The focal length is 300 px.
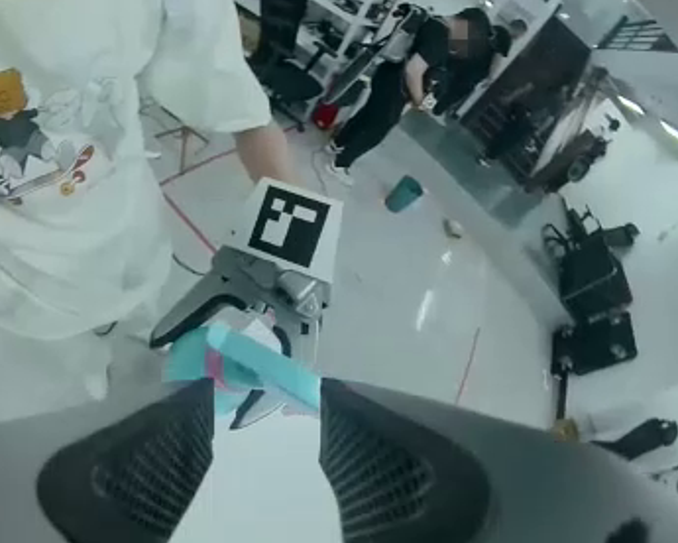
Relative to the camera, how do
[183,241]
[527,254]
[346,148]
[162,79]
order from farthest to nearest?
[527,254], [346,148], [183,241], [162,79]

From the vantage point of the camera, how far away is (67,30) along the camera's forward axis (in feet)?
0.40

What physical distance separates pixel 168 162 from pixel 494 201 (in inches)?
145.42

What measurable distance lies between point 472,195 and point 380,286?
6.238 feet

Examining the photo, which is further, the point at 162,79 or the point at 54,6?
the point at 162,79

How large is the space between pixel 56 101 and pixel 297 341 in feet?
1.01

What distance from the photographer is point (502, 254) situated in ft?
11.59

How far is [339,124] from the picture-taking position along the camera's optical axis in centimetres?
295.2

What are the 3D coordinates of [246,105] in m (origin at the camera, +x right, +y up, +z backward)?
(-0.107, 0.207, -0.321)

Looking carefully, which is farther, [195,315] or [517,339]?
[517,339]

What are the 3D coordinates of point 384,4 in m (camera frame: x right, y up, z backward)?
(0.616, 2.657, -2.405)

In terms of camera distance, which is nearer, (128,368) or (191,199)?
(128,368)

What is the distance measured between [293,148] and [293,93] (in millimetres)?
500

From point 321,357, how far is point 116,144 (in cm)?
171.7

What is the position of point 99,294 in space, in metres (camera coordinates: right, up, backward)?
(-0.351, -0.043, -0.350)

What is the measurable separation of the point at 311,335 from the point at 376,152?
3295 millimetres

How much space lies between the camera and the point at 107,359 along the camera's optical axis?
3.508ft

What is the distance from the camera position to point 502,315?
10.148ft

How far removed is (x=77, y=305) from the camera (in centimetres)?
33.2

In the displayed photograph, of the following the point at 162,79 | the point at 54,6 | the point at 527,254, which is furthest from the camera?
the point at 527,254

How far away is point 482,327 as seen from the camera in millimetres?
2821

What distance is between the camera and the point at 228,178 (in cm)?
202.0

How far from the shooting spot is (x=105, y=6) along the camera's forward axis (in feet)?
0.45
